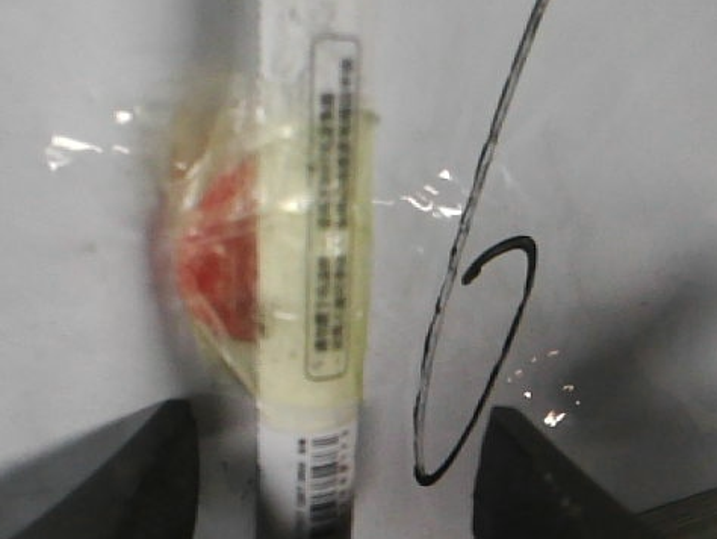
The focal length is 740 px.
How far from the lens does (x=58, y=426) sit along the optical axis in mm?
107

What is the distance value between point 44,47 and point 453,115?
68 mm

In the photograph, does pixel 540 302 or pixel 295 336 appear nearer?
pixel 295 336

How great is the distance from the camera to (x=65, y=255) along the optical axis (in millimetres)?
99

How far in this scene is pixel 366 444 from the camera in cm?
14.6

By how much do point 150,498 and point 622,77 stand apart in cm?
12.2

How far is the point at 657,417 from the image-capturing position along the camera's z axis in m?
0.214

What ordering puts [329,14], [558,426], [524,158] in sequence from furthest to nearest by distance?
[558,426] > [524,158] > [329,14]

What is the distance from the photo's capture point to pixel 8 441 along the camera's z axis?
0.104 meters

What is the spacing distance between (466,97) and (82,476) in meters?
0.088

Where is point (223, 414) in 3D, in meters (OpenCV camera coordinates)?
(-0.022, 0.024, 0.124)

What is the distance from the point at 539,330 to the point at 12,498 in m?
0.108

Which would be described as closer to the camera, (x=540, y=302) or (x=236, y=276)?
(x=236, y=276)

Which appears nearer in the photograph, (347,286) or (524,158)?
(347,286)

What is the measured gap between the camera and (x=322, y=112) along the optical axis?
0.302 ft

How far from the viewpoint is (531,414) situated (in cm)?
17.6

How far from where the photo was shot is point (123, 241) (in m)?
0.103

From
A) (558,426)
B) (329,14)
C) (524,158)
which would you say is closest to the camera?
(329,14)

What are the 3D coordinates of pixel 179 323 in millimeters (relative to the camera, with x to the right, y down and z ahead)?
(-27, 8, 113)

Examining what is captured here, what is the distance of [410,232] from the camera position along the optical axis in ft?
0.439

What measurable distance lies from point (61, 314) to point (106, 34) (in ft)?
0.125

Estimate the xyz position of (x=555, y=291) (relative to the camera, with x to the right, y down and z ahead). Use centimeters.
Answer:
(4.3, 0.5, 16.4)

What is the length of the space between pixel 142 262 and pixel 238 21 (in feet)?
0.119
